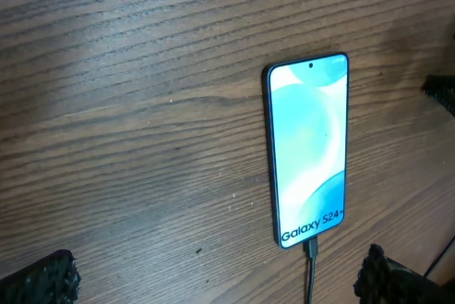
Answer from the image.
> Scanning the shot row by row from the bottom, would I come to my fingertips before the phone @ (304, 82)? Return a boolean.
true
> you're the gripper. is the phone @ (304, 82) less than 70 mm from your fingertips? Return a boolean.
false
